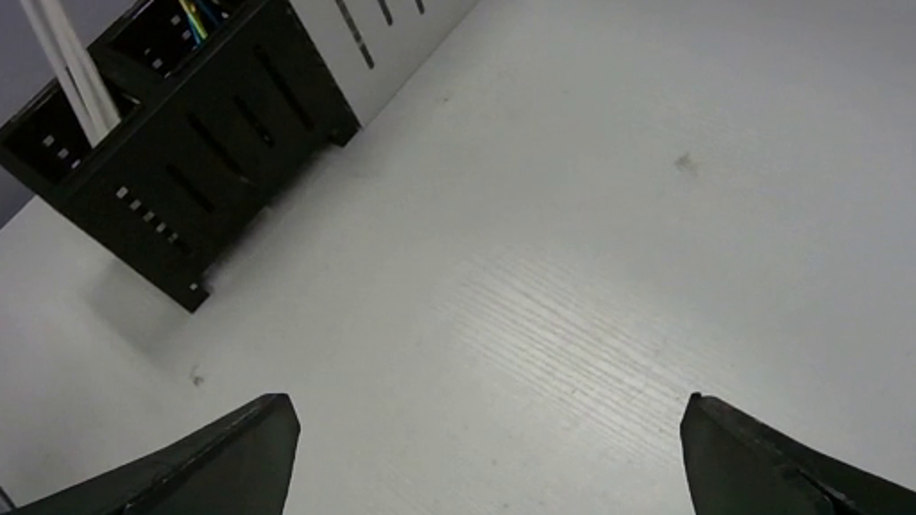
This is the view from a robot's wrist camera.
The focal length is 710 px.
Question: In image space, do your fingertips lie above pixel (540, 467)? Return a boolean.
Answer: True.

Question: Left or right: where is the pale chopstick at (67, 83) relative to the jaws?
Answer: Left.

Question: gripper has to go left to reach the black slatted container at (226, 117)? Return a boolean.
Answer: True

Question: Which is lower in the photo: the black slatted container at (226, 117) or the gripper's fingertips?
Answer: The gripper's fingertips.

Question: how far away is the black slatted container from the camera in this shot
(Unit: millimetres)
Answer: 451mm.

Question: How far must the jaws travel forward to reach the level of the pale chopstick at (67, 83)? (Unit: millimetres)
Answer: 315mm.

